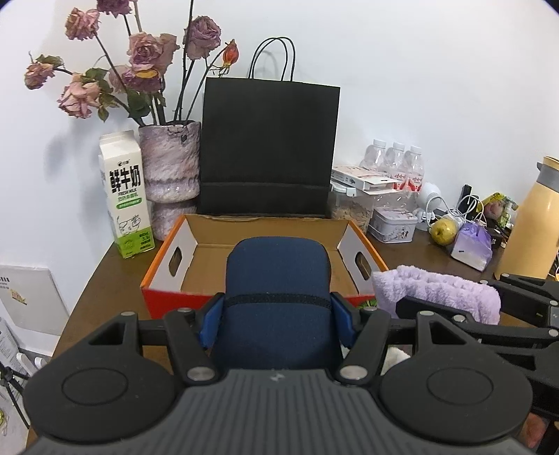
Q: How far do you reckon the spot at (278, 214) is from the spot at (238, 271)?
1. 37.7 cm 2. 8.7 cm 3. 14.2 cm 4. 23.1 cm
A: 1.
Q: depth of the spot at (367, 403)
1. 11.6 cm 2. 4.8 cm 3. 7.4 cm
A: 2.
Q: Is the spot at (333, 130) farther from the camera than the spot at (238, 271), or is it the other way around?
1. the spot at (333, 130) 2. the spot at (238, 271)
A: 1.
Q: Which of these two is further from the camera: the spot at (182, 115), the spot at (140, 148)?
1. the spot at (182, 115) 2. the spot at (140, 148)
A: 1.
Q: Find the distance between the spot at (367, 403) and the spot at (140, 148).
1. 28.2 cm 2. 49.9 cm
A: 2.
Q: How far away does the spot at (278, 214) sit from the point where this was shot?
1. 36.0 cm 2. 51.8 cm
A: 2.
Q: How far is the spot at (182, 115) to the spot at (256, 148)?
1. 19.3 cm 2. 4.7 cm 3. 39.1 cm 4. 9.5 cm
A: 1.
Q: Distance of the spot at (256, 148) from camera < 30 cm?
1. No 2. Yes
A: 1.
